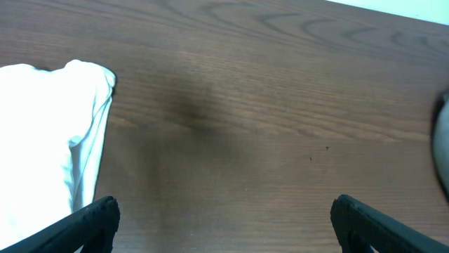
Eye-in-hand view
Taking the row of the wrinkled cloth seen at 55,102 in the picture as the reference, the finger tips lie below it.
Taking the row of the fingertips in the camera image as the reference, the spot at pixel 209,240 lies below it.
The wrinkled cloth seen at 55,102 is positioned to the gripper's left.
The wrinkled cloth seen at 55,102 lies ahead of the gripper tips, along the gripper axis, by 17.9 cm.
